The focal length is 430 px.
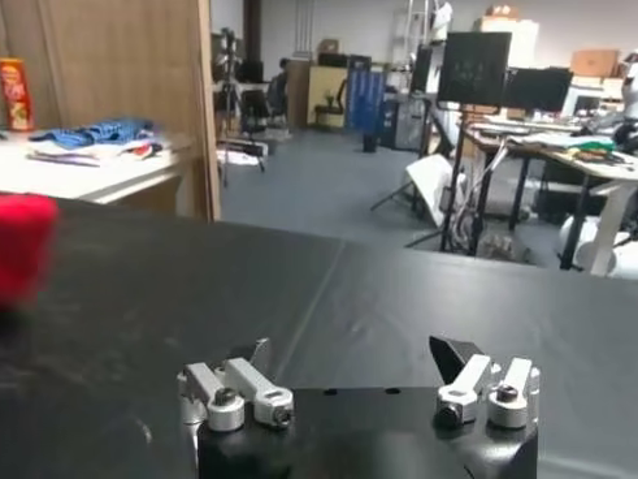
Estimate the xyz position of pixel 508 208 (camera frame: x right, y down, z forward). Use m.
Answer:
(1.594, -0.256, 3.542)

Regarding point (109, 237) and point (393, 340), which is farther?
point (109, 237)

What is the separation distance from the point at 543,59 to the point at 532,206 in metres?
3.695

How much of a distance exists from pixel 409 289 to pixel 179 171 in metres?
0.906

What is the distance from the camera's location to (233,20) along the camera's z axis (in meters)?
6.440

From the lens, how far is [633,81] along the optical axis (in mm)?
2242

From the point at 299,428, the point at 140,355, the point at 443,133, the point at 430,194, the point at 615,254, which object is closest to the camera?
the point at 299,428

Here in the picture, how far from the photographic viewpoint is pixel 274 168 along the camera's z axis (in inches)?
179.75

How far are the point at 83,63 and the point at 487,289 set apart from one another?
1495 mm

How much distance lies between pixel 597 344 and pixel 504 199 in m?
3.615

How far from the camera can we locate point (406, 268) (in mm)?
559

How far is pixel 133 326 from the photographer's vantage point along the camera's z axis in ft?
1.351

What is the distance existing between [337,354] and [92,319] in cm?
23.9

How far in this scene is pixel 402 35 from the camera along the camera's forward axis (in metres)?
6.601

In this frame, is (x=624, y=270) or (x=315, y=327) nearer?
(x=315, y=327)

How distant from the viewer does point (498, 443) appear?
0.443ft

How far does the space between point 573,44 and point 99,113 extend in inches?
263.55

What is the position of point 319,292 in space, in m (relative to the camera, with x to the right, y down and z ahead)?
(0.000, 0.060, 0.490)

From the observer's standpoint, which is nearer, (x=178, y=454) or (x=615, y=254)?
(x=178, y=454)

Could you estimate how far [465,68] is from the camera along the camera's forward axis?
6.600ft

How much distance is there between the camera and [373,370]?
1.212 feet

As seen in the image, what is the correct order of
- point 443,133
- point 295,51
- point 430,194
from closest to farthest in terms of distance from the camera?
point 430,194
point 443,133
point 295,51

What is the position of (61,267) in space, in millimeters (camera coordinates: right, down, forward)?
(-306, 33, 515)
